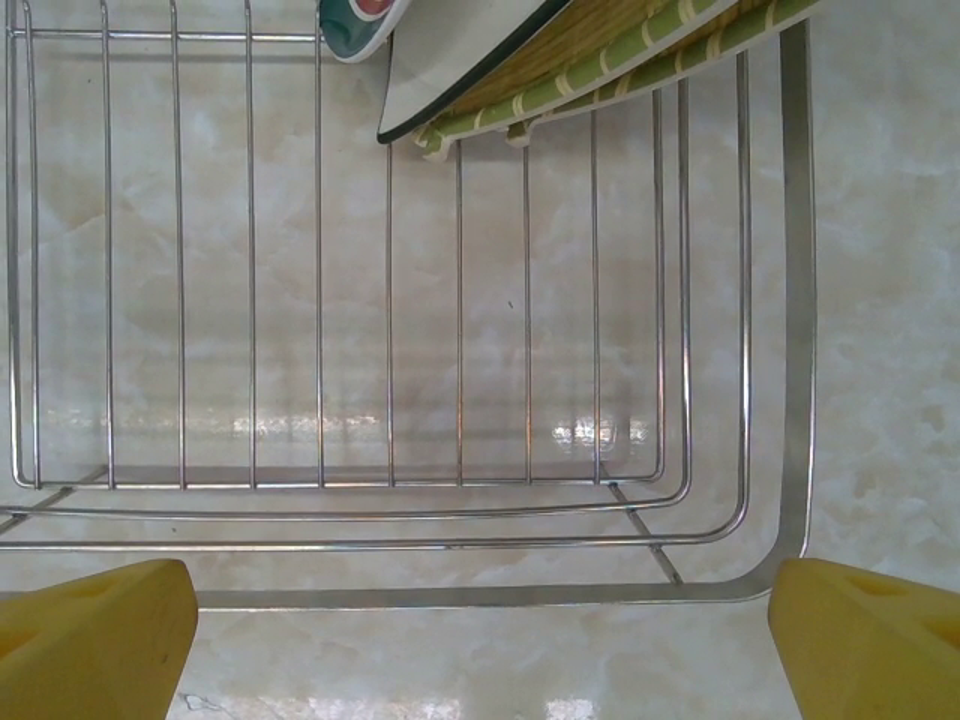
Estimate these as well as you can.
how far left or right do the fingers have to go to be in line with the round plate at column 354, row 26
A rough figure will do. 5 cm left
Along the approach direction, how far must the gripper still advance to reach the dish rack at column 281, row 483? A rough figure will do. 16 cm
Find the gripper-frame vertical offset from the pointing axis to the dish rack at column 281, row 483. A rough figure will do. 10 cm down
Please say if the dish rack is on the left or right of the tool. Left
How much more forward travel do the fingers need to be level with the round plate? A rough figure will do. 19 cm
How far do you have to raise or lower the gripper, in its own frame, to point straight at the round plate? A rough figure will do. 9 cm up
